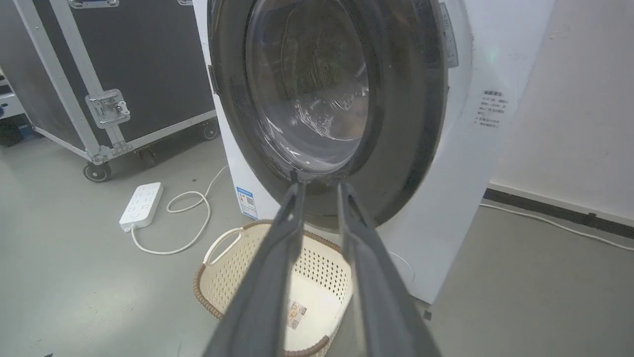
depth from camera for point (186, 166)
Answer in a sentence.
Judging by eye, point (186, 166) is 116.8 cm from the camera.
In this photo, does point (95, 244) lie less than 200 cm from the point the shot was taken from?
yes
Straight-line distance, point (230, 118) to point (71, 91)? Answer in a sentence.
The segment joining point (230, 118) and point (71, 91) has a length of 71.2 cm.
